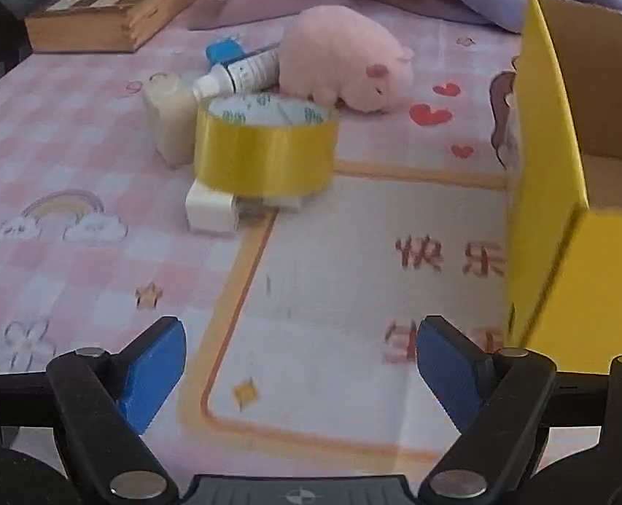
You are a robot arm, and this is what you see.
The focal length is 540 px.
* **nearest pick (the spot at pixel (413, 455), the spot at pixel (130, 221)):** The spot at pixel (413, 455).
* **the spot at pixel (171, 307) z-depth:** 29.0 centimetres.
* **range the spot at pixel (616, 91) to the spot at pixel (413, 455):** 28.0 centimetres.
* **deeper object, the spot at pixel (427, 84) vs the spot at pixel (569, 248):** The spot at pixel (427, 84).
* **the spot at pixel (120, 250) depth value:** 32.1 centimetres.
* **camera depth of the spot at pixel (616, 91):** 32.7 centimetres.
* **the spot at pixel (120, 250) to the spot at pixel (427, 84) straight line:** 29.0 centimetres.
